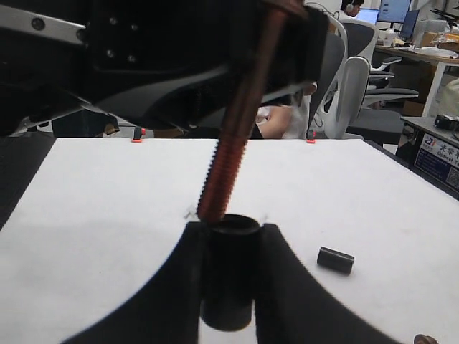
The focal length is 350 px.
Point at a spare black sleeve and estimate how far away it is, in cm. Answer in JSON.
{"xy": [334, 259], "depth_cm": 34.8}
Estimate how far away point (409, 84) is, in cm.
349.9
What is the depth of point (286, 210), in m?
0.451
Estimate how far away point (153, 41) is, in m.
0.123
